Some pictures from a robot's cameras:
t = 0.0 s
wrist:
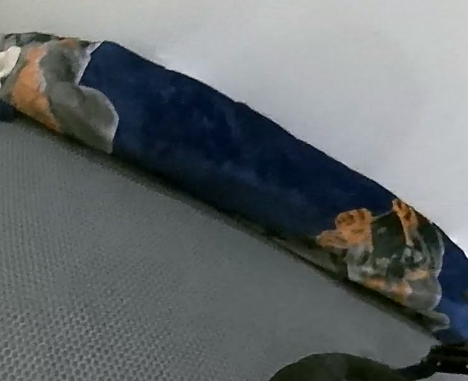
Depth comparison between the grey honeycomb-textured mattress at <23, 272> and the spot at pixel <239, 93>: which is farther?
Looks like the spot at pixel <239, 93>.
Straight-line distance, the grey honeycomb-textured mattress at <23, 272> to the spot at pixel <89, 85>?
roughly 7.7 inches
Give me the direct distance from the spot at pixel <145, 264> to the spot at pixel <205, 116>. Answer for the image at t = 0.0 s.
~6.2 inches
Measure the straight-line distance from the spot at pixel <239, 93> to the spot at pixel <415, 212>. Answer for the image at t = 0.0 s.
My estimate is 11.1 inches.
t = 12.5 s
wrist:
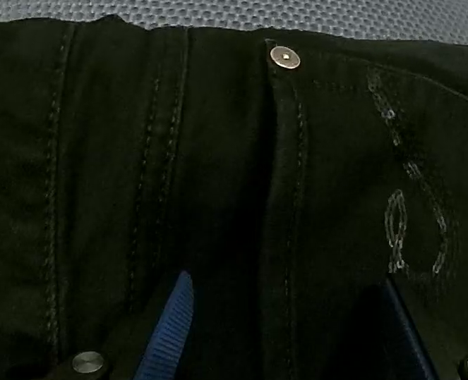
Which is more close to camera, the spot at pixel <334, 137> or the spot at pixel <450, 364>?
The spot at pixel <450, 364> is nearer.
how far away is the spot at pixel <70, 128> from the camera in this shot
Around 5.5 inches.
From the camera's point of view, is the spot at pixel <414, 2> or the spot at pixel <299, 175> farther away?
the spot at pixel <414, 2>
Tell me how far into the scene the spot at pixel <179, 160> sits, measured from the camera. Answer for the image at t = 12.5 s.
About 5.5 inches from the camera.
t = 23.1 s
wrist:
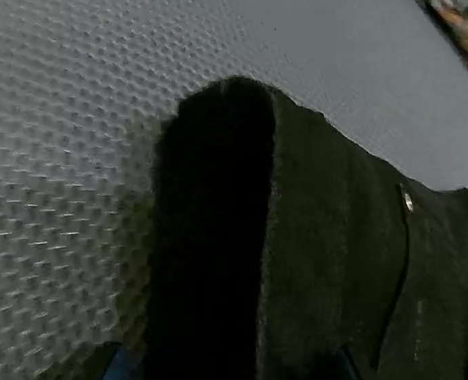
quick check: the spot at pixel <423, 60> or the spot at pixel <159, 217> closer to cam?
the spot at pixel <159, 217>
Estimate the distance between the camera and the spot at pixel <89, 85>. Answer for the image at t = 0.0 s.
That's 14.4 inches.
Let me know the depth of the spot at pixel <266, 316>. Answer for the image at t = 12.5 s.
5.0 inches or so.
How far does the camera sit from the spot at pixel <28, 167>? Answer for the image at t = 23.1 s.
Estimated at 5.0 inches.
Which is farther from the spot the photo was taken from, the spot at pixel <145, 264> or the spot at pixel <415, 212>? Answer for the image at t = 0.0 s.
the spot at pixel <415, 212>
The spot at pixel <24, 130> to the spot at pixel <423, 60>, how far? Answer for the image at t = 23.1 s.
That's roughly 16.7 inches.
